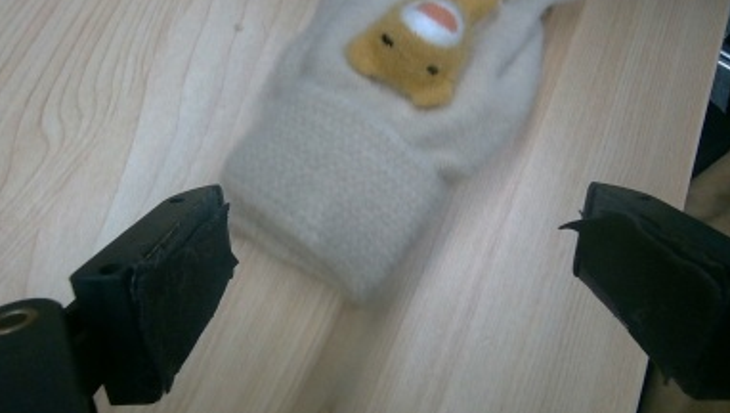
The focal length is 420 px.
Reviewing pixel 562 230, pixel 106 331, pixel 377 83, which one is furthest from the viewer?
pixel 562 230

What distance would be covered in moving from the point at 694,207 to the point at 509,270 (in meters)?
0.135

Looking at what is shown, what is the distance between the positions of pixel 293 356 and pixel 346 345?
0.072ft

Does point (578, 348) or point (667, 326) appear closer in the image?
point (667, 326)

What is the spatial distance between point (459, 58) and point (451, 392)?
132mm

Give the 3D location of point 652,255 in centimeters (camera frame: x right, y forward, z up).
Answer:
(5.1, 7.2, -0.9)

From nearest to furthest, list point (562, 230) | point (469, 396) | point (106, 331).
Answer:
1. point (106, 331)
2. point (469, 396)
3. point (562, 230)

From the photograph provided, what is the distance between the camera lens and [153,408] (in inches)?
6.18

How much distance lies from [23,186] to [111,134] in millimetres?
39

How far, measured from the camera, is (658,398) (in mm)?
207

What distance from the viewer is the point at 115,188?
17.5 centimetres

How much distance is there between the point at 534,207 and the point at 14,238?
0.722 feet

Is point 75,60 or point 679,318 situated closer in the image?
point 679,318

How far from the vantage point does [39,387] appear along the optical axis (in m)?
0.051

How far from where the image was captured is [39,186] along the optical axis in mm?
172

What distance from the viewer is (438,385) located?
0.170m

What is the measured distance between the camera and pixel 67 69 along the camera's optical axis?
18.5cm

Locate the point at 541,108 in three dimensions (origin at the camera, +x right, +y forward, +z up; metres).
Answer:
(0.089, 0.206, 0.049)

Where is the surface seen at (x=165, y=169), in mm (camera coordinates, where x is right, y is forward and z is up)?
(-85, 179, 16)

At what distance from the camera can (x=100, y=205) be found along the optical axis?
172 millimetres

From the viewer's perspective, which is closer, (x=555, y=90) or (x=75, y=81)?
(x=75, y=81)

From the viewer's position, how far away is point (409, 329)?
0.174 meters

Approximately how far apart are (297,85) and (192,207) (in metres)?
0.088
